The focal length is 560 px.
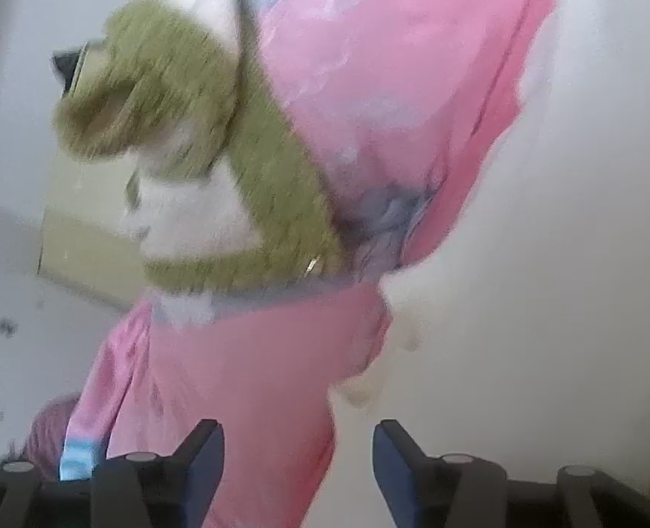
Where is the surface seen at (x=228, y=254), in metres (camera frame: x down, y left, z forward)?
(-0.008, 0.078, 0.450)

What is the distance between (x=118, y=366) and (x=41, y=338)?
6.026 feet

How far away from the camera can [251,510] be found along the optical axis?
467 mm

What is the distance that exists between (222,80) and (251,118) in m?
0.039

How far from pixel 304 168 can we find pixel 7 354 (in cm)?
216.4

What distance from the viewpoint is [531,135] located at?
0.256 meters

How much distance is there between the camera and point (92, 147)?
0.347 m

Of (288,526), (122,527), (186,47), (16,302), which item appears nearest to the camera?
(122,527)

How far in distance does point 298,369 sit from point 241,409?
6.4 cm

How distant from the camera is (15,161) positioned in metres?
2.757

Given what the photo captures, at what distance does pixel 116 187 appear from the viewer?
229.1 centimetres

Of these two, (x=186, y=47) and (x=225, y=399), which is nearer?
(x=186, y=47)

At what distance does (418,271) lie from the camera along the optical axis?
0.330 m

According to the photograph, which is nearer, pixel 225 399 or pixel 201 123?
pixel 201 123

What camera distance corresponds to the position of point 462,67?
15.33 inches

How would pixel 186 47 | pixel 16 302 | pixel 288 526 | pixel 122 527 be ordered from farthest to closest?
pixel 16 302
pixel 288 526
pixel 186 47
pixel 122 527

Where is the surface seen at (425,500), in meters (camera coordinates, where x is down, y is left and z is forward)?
(0.041, -0.018, 0.091)

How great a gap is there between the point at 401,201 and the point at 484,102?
4.56 inches

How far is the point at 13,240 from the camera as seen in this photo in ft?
8.974

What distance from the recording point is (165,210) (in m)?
0.467

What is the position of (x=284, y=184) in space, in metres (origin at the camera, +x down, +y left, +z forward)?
(-0.059, 0.029, 0.414)

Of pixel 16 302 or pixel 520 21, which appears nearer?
pixel 520 21

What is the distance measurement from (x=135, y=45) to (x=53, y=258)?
2.461 meters
